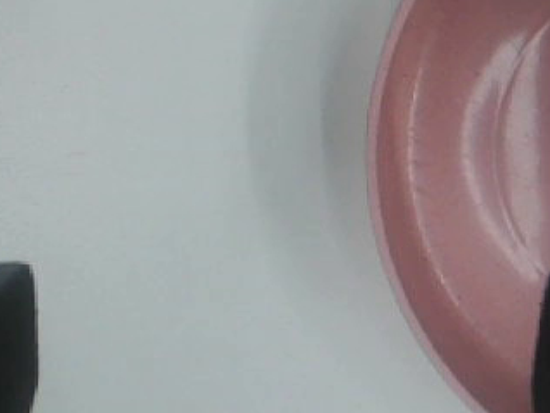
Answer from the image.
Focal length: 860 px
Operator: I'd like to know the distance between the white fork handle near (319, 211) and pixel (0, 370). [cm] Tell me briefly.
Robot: No white fork handle in view, so I can't say.
